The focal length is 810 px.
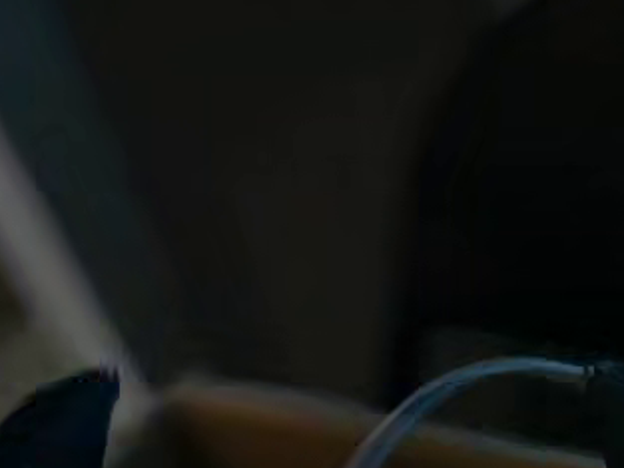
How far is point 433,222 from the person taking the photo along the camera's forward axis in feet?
1.249

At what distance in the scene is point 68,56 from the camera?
833 mm

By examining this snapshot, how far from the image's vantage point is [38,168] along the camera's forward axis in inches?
32.89

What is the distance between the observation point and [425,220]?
1.265ft

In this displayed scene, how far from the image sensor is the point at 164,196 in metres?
0.903

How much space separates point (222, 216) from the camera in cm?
86.7

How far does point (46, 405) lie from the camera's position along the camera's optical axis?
0.093 meters

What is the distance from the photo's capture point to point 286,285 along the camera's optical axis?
0.874 metres

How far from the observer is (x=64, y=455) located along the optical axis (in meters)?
0.089

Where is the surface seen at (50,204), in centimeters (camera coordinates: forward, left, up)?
(85.3, 27.6, 3.1)
